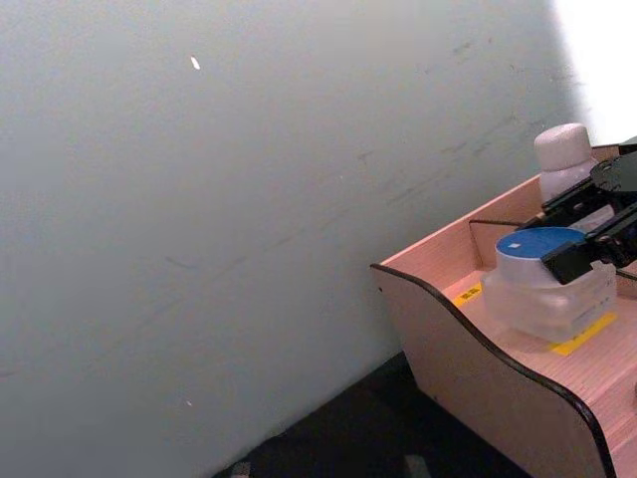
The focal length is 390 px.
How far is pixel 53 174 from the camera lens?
1.093 ft

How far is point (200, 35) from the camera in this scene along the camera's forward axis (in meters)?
0.36

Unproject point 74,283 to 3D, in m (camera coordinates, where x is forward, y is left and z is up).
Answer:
(0.347, 0.219, -0.045)

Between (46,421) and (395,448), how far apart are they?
0.32 metres

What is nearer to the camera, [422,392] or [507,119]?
[422,392]

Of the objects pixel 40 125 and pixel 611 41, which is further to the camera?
pixel 611 41

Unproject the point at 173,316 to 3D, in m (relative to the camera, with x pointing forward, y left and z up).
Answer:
(0.380, 0.142, -0.081)

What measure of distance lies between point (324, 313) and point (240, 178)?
0.17 m

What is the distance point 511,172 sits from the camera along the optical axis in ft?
1.60

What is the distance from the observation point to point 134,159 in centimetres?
35.2

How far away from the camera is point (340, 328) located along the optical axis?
0.44 metres

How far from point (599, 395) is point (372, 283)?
23.6 cm

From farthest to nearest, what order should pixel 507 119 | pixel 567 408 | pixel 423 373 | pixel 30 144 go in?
pixel 507 119
pixel 423 373
pixel 30 144
pixel 567 408

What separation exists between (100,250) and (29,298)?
0.226 feet

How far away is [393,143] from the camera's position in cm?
43.4

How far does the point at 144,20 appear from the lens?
342 mm

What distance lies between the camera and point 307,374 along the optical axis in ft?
1.43

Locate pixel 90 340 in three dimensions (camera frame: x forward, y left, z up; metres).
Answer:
(0.356, 0.211, -0.098)

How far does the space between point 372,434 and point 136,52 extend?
42.1cm

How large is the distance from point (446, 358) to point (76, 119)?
0.38m

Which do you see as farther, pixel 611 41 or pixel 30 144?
pixel 611 41

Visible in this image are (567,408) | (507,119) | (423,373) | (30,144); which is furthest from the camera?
(507,119)

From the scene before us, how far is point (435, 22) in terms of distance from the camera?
43.2 centimetres
